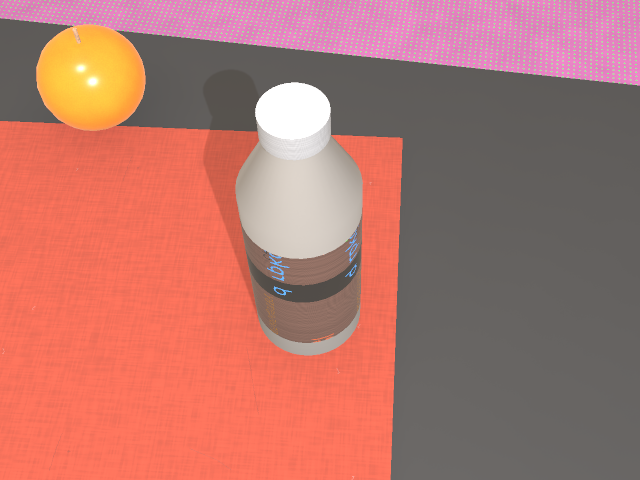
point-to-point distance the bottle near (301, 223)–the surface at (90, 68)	213 mm.
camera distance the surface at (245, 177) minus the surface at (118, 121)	-162 mm.
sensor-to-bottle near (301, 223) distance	369 mm.
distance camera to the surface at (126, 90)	526 mm.
